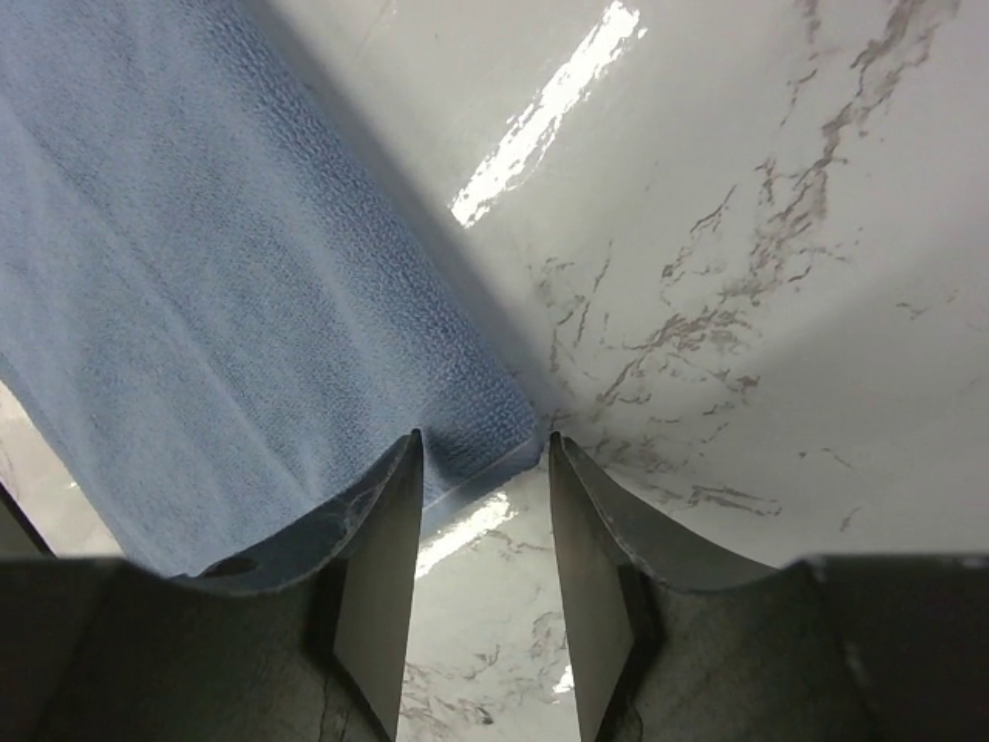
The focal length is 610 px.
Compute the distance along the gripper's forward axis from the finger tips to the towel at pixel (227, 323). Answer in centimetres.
5.3 centimetres

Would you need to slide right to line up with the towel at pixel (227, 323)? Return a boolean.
false

